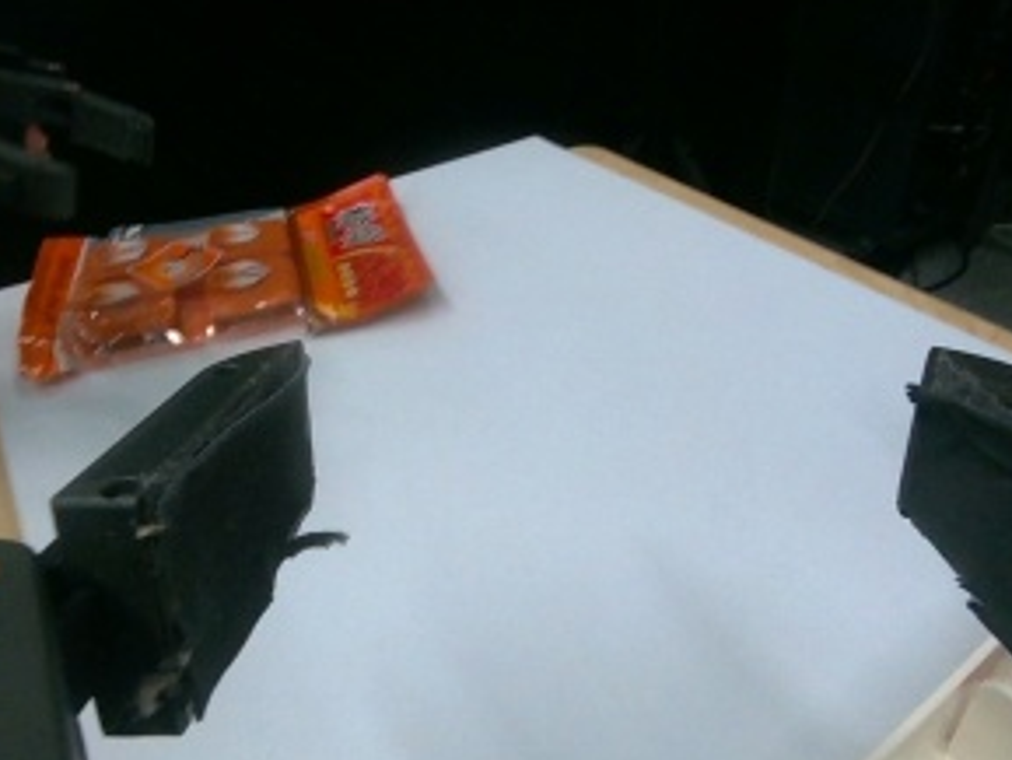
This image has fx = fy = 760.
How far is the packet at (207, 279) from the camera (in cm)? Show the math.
Physical size ≈ 25.9 cm
Edges: (23, 315), (415, 240)
Apparent size = √((415 − 23)² + (315 − 240)²) = 399 px
Depth = focal length × physical size / apparent size = 760 × 25.9 / 399 = 49.3 cm
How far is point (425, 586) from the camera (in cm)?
32.9
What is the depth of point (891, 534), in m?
0.343
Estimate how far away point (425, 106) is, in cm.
137.2
